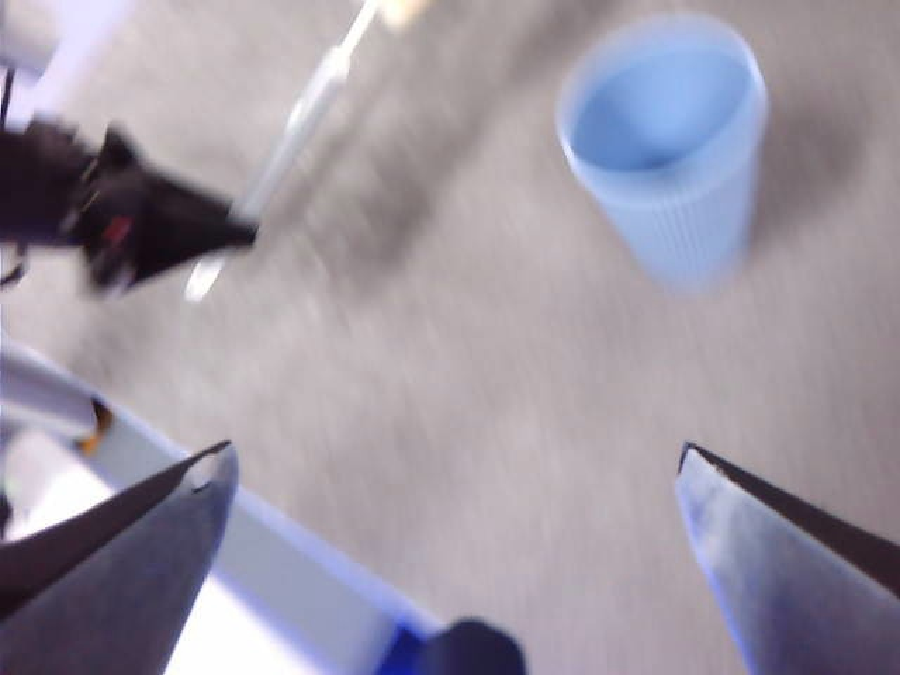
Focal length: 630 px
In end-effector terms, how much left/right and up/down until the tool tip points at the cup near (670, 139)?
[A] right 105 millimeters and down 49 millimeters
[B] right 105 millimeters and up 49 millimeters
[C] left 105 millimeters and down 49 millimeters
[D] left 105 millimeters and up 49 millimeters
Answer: [B] right 105 millimeters and up 49 millimeters
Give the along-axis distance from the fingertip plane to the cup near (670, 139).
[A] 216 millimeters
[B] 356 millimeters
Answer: [A] 216 millimeters
